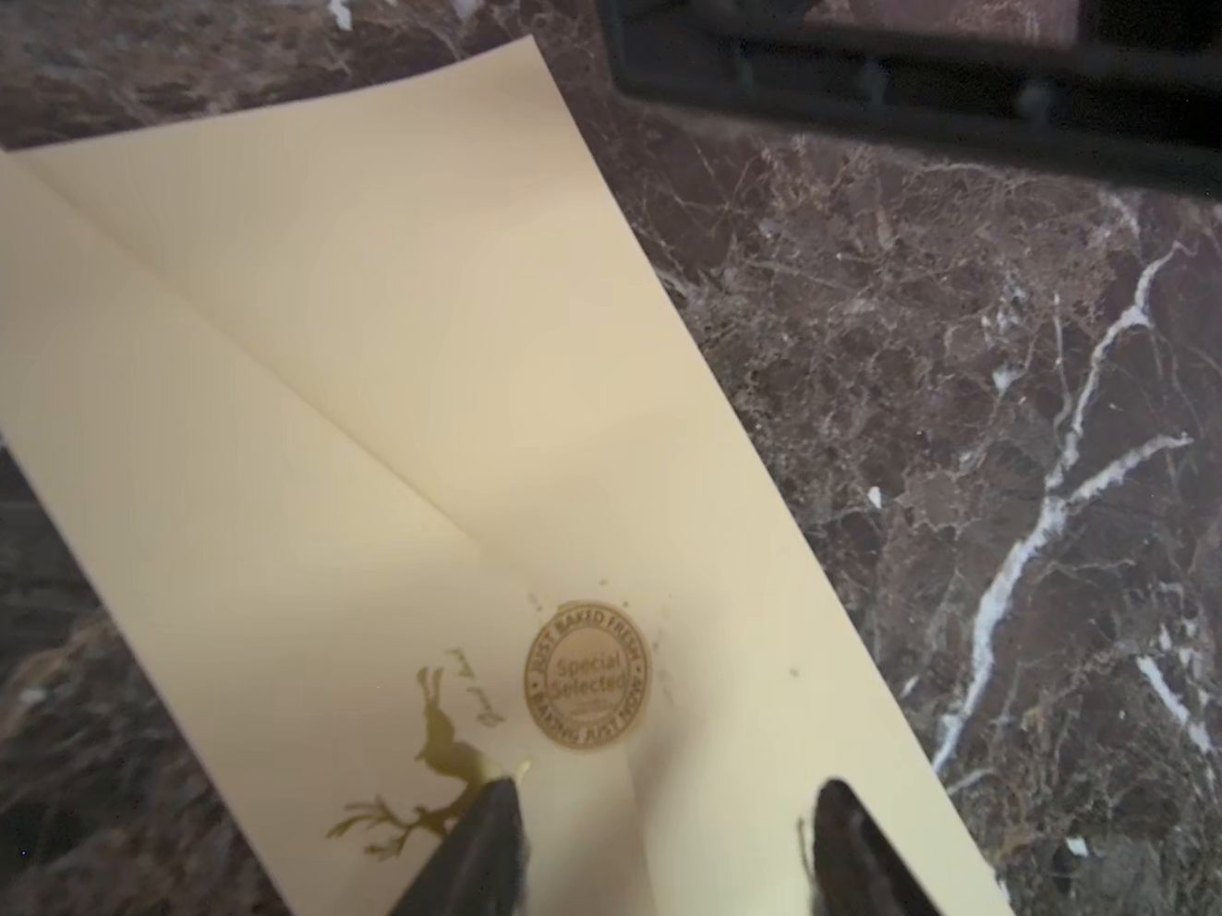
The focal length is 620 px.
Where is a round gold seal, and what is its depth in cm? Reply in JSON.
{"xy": [586, 686], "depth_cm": 11.4}
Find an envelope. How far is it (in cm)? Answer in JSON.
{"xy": [320, 343], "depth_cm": 10.7}
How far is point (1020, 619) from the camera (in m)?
0.17
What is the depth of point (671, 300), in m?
0.14
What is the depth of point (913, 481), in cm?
16.3
